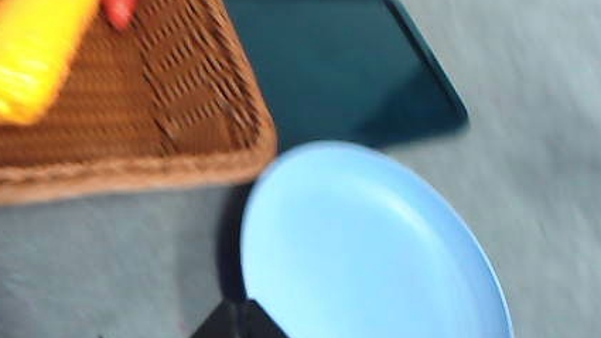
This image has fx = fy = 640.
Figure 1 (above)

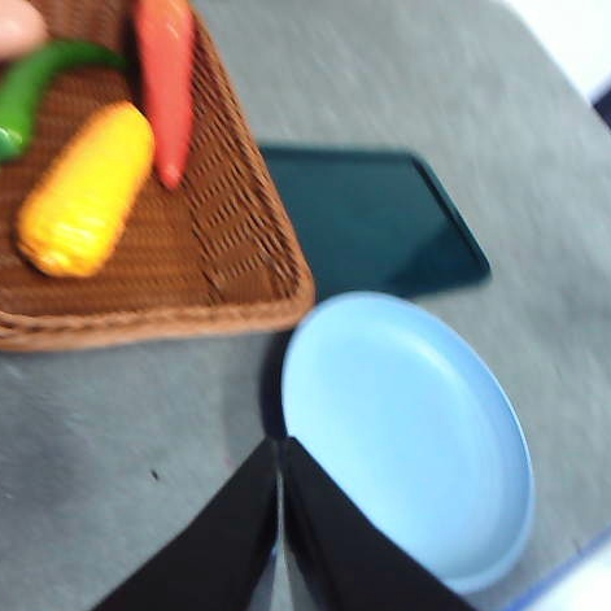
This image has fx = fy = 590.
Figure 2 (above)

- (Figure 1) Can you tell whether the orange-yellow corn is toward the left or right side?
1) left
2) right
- 1)
